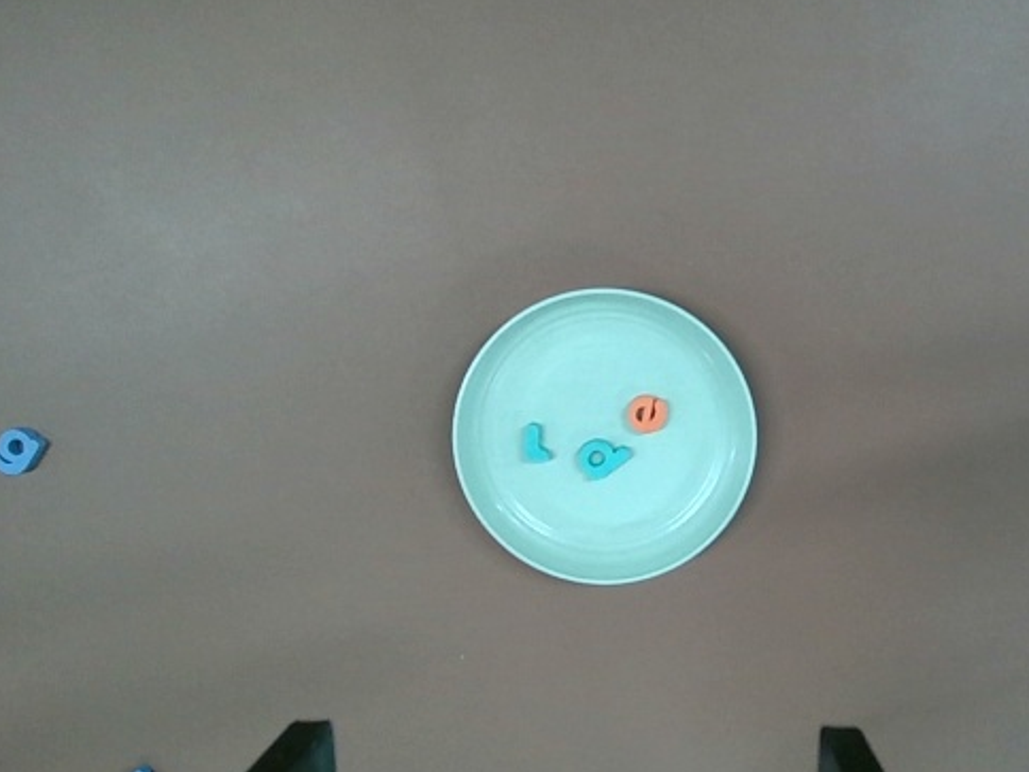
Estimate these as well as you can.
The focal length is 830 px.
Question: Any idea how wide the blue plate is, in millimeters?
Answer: 198 millimetres

